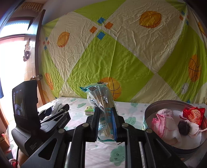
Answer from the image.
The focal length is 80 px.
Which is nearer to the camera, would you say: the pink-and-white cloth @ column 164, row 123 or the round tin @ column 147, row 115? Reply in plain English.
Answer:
The closer one is the pink-and-white cloth.
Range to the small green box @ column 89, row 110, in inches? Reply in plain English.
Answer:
That's 13.9 in.
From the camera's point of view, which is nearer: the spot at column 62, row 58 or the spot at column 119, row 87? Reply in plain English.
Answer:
I'd say the spot at column 119, row 87.
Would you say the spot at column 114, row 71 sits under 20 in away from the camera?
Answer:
yes
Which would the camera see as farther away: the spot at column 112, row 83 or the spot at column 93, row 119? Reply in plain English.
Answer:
The spot at column 112, row 83 is further.
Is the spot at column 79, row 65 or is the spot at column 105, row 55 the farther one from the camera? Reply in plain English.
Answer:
The more distant is the spot at column 79, row 65.
